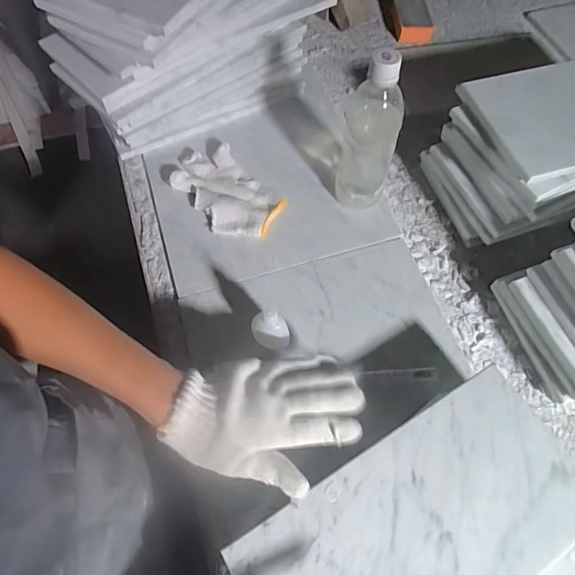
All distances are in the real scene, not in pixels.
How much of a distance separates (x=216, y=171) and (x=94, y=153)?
43.15 inches

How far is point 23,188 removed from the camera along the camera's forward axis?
151.6cm

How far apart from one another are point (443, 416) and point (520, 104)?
0.371 meters

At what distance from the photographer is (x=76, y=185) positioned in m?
1.545

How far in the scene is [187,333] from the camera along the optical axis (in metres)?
0.527

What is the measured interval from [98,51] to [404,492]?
1.894 feet

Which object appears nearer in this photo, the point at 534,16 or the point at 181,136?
the point at 181,136

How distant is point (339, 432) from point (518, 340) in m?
0.290

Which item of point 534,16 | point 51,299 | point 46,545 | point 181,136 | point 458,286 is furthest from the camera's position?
point 534,16

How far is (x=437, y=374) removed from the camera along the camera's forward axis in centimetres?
49.1

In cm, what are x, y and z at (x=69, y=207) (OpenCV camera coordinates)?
(-77.5, -28.4, 155.8)

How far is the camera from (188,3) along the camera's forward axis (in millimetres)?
460

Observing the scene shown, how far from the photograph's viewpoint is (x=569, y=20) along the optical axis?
0.841 m

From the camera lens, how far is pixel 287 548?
1.181 ft

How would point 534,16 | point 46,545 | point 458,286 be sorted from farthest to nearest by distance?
point 534,16, point 458,286, point 46,545

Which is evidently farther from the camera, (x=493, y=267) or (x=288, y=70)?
(x=288, y=70)

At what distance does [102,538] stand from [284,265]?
0.347 m

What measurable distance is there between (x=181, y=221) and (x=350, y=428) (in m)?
0.358

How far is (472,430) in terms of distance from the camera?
0.407 metres

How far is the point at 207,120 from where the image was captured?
663 millimetres

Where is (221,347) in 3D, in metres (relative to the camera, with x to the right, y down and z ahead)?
(-0.078, 0.071, 0.521)

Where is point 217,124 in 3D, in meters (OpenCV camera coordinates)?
(-0.109, -0.251, 0.678)

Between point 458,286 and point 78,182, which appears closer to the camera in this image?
point 458,286
